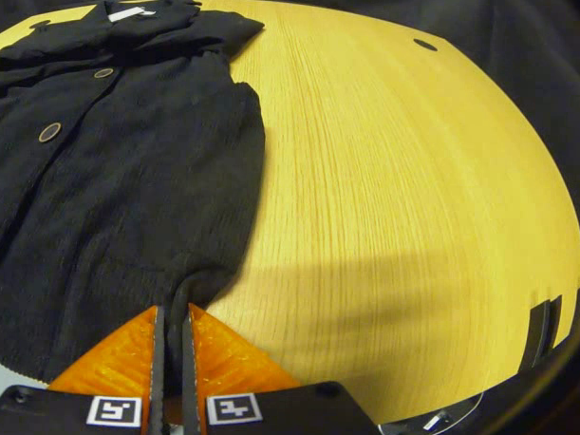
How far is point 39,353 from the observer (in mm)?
100

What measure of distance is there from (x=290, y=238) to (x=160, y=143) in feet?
0.369

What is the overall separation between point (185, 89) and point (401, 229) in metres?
0.215

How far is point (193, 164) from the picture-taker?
188mm

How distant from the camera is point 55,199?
14.9 cm

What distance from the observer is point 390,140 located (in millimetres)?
272

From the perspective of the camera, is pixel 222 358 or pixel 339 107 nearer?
pixel 222 358

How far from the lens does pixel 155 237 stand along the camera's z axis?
154 millimetres

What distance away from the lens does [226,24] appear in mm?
342

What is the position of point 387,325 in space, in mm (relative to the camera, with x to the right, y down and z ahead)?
(61, 66, 164)

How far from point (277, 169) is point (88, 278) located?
0.482ft

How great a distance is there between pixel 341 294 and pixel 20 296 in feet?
0.572

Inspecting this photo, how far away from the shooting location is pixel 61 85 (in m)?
0.219

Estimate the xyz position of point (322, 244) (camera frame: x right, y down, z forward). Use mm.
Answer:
(20, 18, 187)

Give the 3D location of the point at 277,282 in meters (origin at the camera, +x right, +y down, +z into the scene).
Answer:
(-0.005, 0.039, 0.167)

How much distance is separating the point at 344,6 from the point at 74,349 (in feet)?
3.368

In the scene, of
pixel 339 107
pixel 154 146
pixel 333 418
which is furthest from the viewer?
pixel 339 107

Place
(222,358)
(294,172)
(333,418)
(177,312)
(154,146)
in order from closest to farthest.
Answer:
1. (333,418)
2. (222,358)
3. (177,312)
4. (154,146)
5. (294,172)

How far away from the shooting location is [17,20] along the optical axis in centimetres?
56.1

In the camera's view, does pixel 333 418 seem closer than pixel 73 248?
Yes

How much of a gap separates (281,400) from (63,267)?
0.130 m

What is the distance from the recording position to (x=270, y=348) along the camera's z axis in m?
0.144

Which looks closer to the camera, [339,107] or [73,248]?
[73,248]
